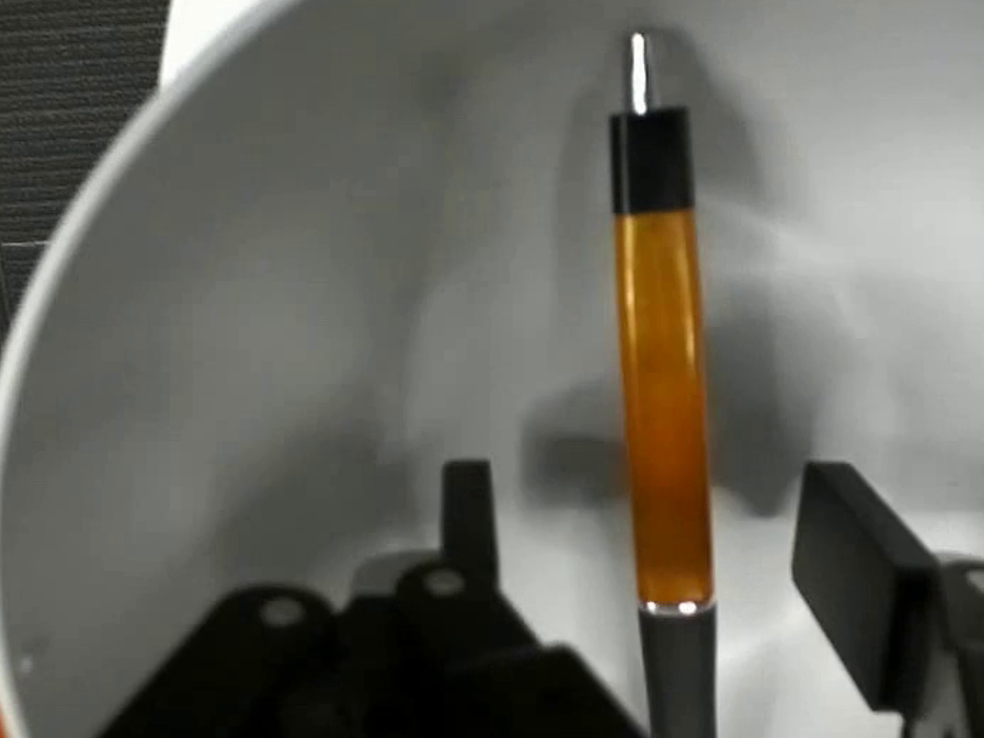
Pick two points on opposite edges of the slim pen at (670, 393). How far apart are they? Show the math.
True size ≈ 1.2 cm
Opposite edges: (623, 396), (704, 391)
Apparent size = √((704 − 623)² + (396 − 391)²) = 81 px
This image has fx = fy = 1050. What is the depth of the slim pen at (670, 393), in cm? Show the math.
Depth = focal length × true size ÷ apparent size = 1050 × 1.2 ÷ 81 = 15.6 cm
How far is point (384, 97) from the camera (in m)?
0.129
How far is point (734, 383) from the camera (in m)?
0.177
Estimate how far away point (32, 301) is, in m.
0.108
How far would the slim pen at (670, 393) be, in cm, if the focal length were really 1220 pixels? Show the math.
Depth = focal length × true size ÷ apparent size = 1220 × 1.2 ÷ 81 = 18.1 cm
